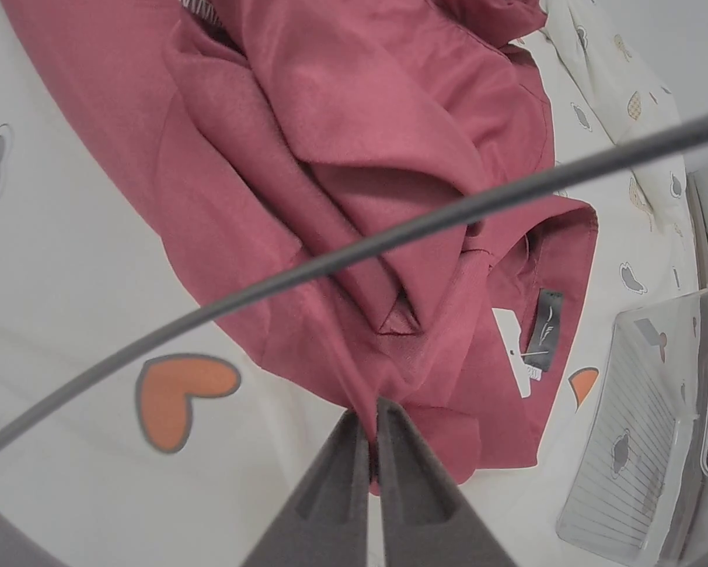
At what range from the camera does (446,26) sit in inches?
7.61

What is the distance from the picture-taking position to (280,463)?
11.2cm

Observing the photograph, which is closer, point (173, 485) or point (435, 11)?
point (173, 485)

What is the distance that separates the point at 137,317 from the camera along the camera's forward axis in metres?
0.10

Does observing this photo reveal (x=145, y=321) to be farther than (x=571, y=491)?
No

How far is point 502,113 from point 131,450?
0.28 meters

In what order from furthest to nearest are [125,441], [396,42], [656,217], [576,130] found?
[656,217], [576,130], [396,42], [125,441]

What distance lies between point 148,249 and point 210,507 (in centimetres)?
10.3

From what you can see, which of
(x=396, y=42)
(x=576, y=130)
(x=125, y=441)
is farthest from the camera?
(x=576, y=130)

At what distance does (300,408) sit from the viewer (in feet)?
0.39

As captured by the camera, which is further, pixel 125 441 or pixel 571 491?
pixel 571 491

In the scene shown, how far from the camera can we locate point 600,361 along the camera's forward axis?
0.666 ft

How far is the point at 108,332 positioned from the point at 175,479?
60 millimetres

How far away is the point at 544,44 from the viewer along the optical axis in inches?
12.53

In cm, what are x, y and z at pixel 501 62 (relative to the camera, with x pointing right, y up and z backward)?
(12.3, 18.4, -19.7)

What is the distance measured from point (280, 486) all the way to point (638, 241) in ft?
1.48

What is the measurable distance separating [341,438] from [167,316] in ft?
0.26

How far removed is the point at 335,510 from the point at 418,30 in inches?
10.75

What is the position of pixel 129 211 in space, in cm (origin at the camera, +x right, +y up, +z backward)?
(-9.3, 2.7, -10.7)

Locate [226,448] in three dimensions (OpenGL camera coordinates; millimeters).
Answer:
(-49, -63, -106)

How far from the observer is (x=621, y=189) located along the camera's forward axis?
0.30 meters

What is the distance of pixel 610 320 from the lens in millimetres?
220

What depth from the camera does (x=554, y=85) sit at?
28.7 cm
